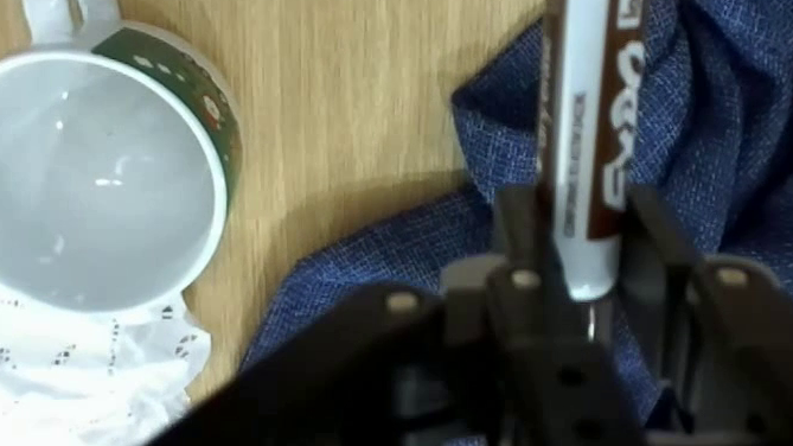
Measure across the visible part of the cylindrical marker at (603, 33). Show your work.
Actual size ≈ 1.6 cm
Edges: (546, 30), (643, 36)
Apparent size = √((643 − 546)² + (36 − 30)²) = 97 px
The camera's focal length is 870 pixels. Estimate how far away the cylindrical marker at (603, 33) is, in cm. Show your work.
Depth = focal length × actual size ÷ apparent size = 870 × 1.6 ÷ 97 = 14.4 cm
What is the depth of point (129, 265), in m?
0.40
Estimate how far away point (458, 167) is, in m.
0.45
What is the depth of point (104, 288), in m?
0.39
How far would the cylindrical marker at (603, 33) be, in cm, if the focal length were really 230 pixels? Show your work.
Depth = focal length × actual size ÷ apparent size = 230 × 1.6 ÷ 97 = 3.8 cm
